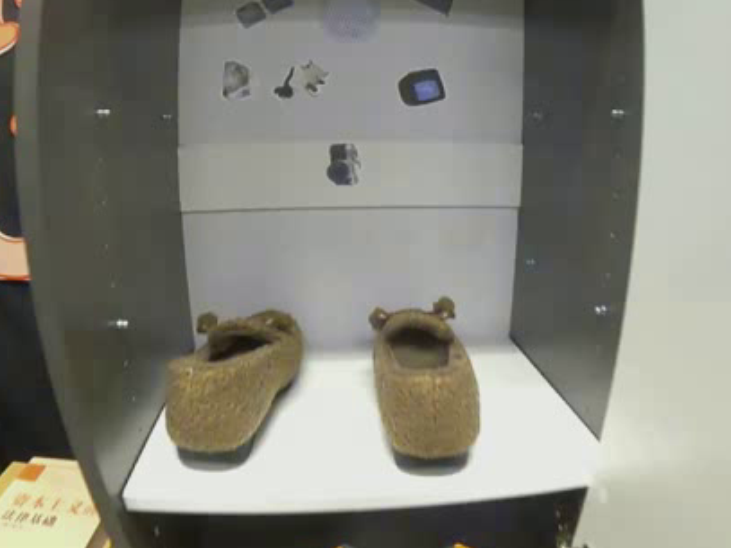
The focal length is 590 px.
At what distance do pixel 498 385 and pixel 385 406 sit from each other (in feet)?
0.514

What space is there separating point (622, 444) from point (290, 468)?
0.223 metres

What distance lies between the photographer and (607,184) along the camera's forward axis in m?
0.395

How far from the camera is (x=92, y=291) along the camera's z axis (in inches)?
13.73

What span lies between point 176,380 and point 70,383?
3.22 inches

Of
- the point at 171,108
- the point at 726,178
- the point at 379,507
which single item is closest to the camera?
the point at 726,178

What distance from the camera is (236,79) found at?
57.4cm

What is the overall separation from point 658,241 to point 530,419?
0.687 ft

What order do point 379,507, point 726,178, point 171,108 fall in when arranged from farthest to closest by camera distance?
1. point 171,108
2. point 379,507
3. point 726,178

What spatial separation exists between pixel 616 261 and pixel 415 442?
19.8 cm

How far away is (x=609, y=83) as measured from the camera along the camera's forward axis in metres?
0.379

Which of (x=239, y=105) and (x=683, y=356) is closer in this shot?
(x=683, y=356)

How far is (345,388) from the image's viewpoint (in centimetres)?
50.6

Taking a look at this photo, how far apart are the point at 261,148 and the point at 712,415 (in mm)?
494

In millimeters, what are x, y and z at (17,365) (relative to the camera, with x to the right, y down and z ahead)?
(-587, 165, 855)

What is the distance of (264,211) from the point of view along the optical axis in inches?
23.69

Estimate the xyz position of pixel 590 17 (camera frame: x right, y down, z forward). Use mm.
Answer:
(173, -237, 403)

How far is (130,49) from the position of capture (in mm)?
405

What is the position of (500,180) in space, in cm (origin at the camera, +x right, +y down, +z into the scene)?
(14.3, -11.6, 61.2)

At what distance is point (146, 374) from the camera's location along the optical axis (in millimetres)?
433

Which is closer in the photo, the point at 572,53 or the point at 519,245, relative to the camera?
the point at 572,53

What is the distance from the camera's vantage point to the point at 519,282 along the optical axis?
61.4 centimetres

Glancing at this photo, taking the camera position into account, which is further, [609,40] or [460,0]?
[460,0]
